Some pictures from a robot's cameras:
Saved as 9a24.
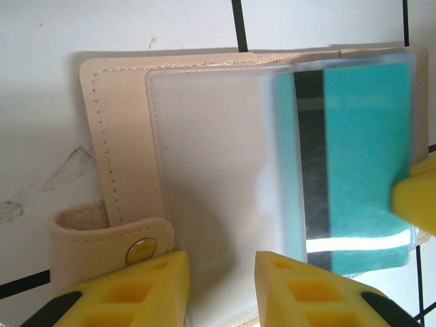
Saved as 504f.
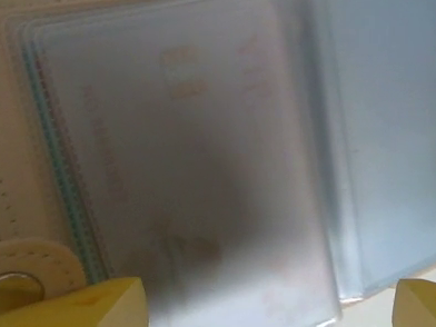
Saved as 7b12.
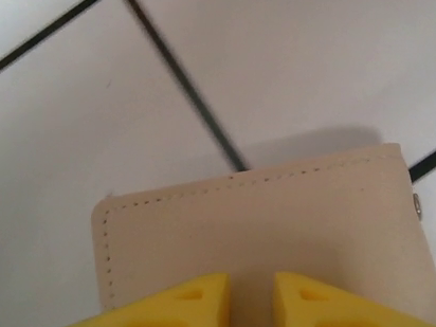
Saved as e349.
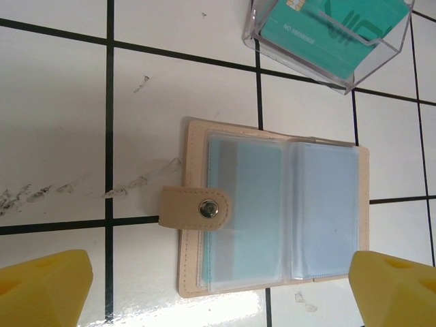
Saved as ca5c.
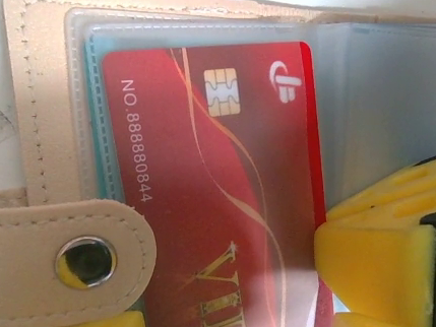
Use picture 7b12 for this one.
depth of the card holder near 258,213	4 inches.
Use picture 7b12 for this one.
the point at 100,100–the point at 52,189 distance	1 inch.
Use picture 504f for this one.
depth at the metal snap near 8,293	4 inches.
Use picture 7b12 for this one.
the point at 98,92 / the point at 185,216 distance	2 inches.
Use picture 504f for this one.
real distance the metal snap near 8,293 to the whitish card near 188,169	2 inches.
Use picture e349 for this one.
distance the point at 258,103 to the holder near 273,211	3 inches.
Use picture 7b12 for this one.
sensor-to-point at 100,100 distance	5 inches.
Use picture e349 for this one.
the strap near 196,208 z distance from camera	5 inches.
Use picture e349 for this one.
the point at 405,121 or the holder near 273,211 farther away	The point at 405,121.
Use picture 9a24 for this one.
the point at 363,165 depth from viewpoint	4 inches.
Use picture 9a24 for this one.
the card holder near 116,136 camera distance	3 inches.
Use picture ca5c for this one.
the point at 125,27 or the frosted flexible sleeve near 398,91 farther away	The frosted flexible sleeve near 398,91.
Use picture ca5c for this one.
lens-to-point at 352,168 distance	5 inches.
